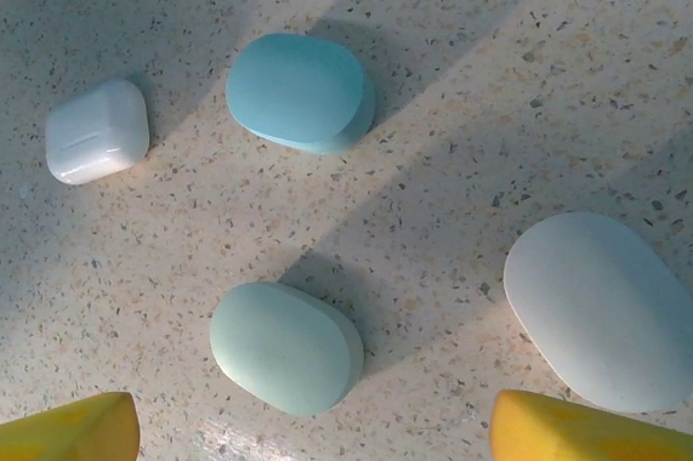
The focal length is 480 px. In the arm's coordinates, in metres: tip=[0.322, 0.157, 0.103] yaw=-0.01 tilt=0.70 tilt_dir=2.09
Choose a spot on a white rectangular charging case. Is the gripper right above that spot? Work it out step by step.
White rectangular charging case: at (98, 130)
Where the gripper would land: (408, 361)
Offset right in the image ≈ -0.137 m
Offset up in the image ≈ 0.103 m
Image right, in the arm's axes = (cos(yaw), sin(yaw)) = (cos(-0.01), sin(-0.01)) = (1.000, -0.010)
Image up, in the arm's axes = (-sin(yaw), cos(yaw)) = (0.010, 1.000)
Move = offset right · image right + offset up · image up = -0.137 · (1.000, -0.010) + 0.103 · (0.010, 1.000) = (-0.136, 0.104) m
Target = tip + move = (0.322, 0.157) + (-0.136, 0.104) = (0.186, 0.261) m
Length of the move = √((-0.136)² + 0.104²) = 0.171 m
Lined up (within 0.02 m)? 0.171 ≥ 0.02, so no
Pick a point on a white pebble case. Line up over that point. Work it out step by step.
White pebble case: at (606, 308)
Where the gripper would land: (408, 361)
Offset right in the image ≈ 0.061 m
Offset up in the image ≈ 0.020 m
Image right, in the arm's axes = (cos(yaw), sin(yaw)) = (cos(-0.01), sin(-0.01)) = (1.000, -0.010)
Image up, in the arm's axes = (-sin(yaw), cos(yaw)) = (0.010, 1.000)
Move = offset right · image right + offset up · image up = 0.061 · (1.000, -0.010) + 0.020 · (0.010, 1.000) = (0.061, 0.019) m
Target = tip + move = (0.322, 0.157) + (0.061, 0.019) = (0.383, 0.176) m
Length of the move = √(0.061² + 0.019²) = 0.064 m
Lined up before moving (within 0.02 m)? 0.064 ≥ 0.02, so no
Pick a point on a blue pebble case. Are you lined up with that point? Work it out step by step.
Blue pebble case: at (300, 91)
Where the gripper would land: (408, 361)
Offset right in the image ≈ -0.031 m
Offset up in the image ≈ 0.100 m
Image right, in the arm's axes = (cos(yaw), sin(yaw)) = (cos(-0.01), sin(-0.01)) = (1.000, -0.010)
Image up, in the arm's axes = (-sin(yaw), cos(yaw)) = (0.010, 1.000)
Move = offset right · image right + offset up · image up = -0.031 · (1.000, -0.010) + 0.100 · (0.010, 1.000) = (-0.030, 0.100) m
Target = tip + move = (0.322, 0.157) + (-0.030, 0.100) = (0.292, 0.257) m
Length of the move = √((-0.030)² + 0.100²) = 0.104 m
Lined up (within 0.02 m)? 0.104 ≥ 0.02, so no
